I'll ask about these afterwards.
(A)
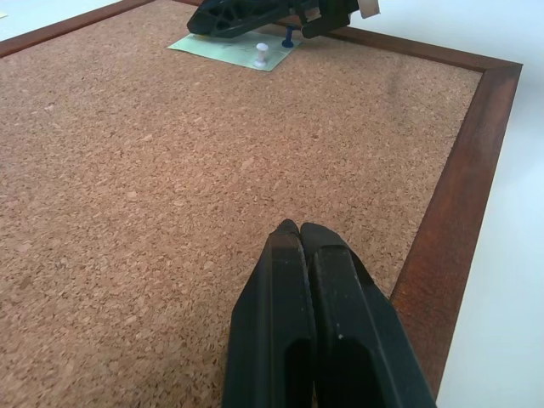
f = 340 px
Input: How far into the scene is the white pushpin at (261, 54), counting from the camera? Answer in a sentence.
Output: It's about 0.19 m away.
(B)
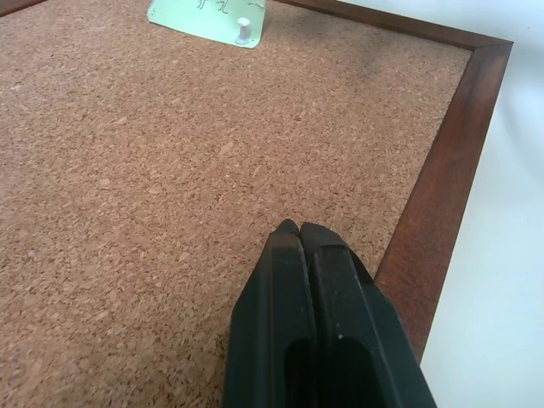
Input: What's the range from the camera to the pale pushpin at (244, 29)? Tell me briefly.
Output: Looks like 0.19 m.
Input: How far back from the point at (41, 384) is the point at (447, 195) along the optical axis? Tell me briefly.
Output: Roughly 0.04 m farther from the camera.
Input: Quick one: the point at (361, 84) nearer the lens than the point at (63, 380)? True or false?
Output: false
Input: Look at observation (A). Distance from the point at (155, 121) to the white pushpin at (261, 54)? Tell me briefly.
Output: approx 0.08 m
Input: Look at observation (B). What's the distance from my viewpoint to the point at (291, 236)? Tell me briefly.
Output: Maybe 0.09 m.
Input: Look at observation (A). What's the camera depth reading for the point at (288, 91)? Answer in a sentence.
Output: That's 0.18 m.
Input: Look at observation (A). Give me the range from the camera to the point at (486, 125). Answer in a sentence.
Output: Its depth is about 0.16 m.
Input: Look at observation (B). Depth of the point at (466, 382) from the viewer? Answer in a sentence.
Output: That's 0.09 m.
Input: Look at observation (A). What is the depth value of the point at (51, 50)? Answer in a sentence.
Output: Its depth is about 0.21 m.
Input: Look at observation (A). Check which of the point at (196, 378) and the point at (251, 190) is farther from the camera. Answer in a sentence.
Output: The farther one is the point at (251, 190).
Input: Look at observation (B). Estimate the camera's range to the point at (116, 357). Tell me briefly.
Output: Estimated at 0.08 m.
